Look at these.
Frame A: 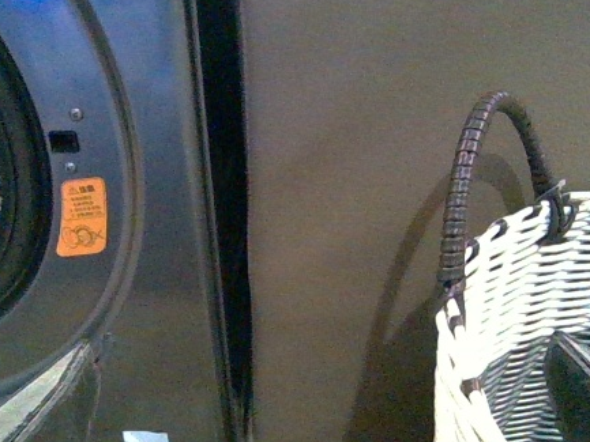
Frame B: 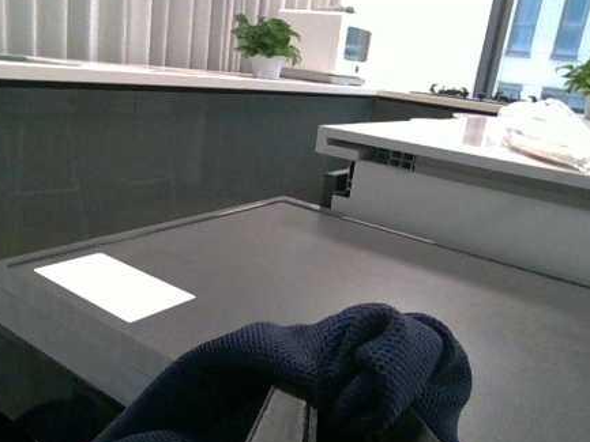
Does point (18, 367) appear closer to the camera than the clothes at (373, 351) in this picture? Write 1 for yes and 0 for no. 0
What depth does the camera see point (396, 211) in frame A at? Approx. 38.1 centimeters
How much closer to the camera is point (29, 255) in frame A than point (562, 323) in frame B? 15.8 centimeters
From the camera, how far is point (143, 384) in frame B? Approx. 33.1 centimeters
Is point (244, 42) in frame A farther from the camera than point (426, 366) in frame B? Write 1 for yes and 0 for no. 1
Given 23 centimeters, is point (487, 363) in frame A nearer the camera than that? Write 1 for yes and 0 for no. 0
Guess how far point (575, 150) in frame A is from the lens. Approx. 35.9 centimeters
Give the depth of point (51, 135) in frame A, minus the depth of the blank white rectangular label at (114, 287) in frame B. -12.3 centimeters
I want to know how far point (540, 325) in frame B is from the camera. Approx. 52.9 centimeters
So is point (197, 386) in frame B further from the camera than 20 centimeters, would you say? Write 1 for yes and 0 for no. 0
